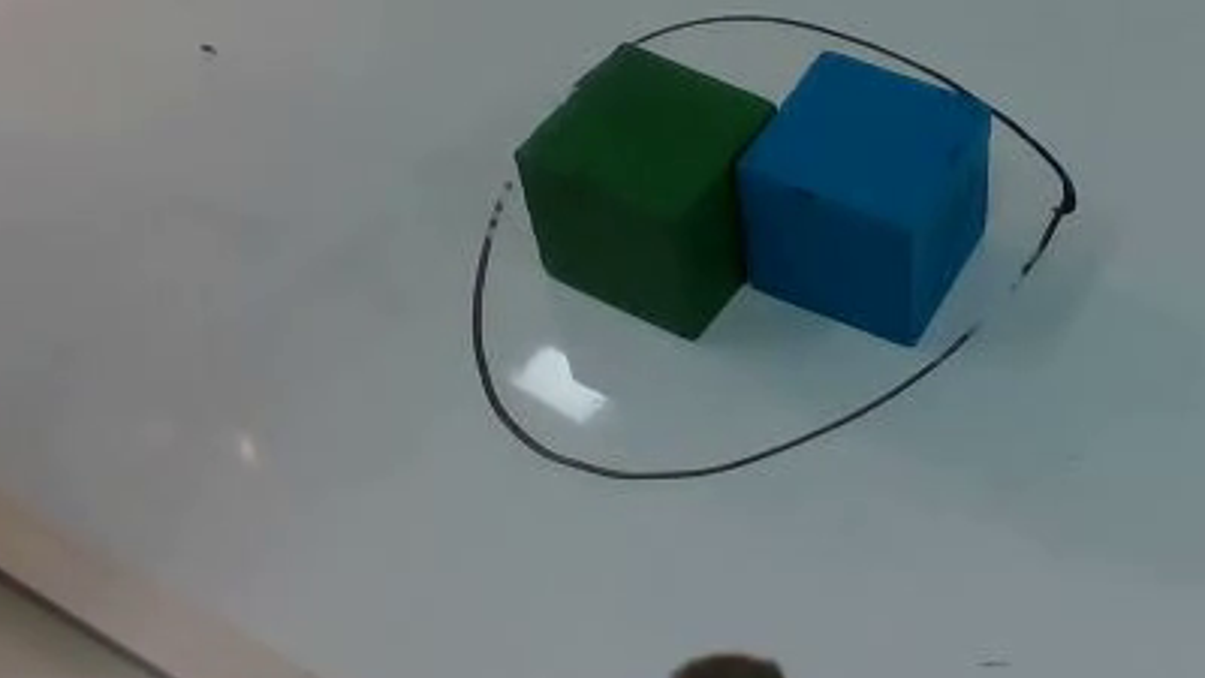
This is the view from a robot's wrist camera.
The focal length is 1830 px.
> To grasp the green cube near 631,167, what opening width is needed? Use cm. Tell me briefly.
About 5.7 cm, judging by the image.
